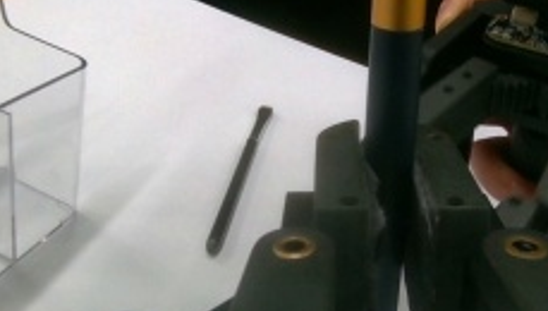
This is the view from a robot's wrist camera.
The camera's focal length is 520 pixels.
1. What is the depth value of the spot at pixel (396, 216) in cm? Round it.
I'd say 8 cm.
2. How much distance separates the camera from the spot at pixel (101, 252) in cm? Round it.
26 cm from the camera.
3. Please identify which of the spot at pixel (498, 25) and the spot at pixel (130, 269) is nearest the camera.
That's the spot at pixel (498, 25).
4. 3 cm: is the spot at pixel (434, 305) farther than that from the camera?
Yes
